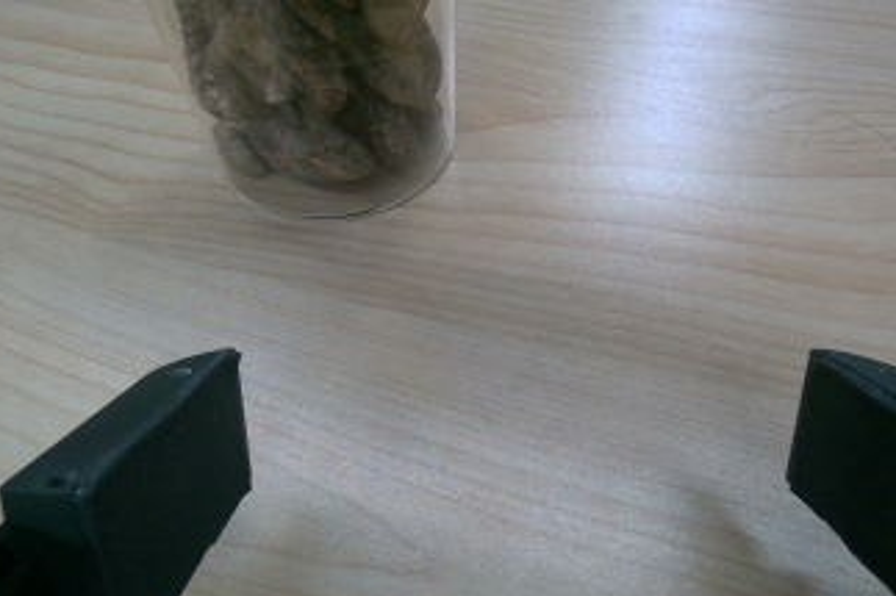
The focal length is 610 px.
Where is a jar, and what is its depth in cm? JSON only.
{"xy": [314, 76], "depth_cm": 11.9}
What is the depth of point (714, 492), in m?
0.111
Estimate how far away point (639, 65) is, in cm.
18.8
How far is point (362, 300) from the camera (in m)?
0.135
